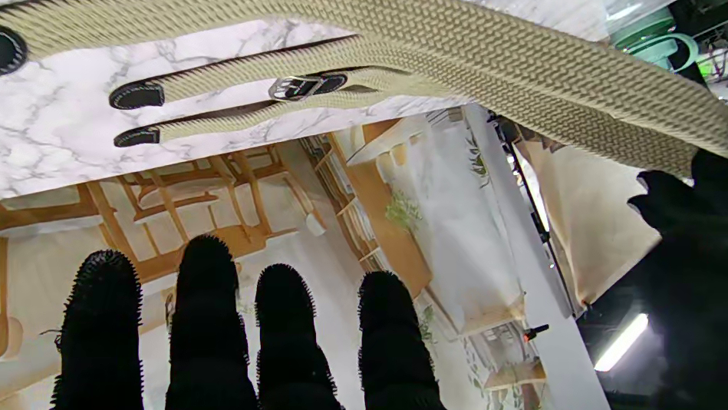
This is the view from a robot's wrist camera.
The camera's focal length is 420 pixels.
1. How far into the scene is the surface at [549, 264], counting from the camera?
About 216cm.
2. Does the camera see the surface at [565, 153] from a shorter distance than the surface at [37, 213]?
No.
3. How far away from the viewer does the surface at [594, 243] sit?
About 244cm.
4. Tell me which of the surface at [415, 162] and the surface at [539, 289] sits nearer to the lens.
The surface at [415, 162].
